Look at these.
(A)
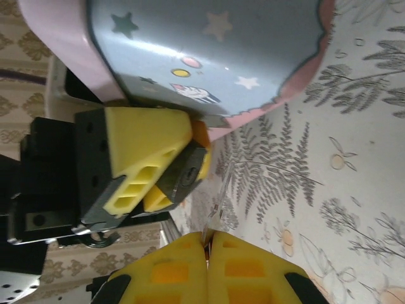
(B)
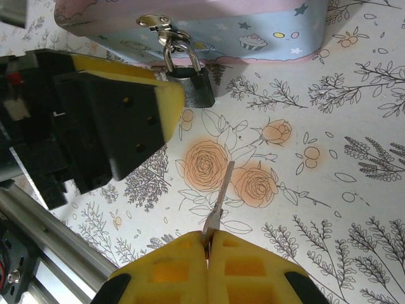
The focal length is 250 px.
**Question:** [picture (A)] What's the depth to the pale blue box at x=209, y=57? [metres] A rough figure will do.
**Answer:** It's roughly 0.07 m from the lens.

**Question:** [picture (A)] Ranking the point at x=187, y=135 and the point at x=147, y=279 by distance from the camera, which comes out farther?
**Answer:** The point at x=187, y=135 is farther.

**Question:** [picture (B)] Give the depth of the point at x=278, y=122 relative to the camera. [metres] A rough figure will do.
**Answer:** 0.17 m from the camera.

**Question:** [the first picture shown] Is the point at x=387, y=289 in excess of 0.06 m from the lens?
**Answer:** yes

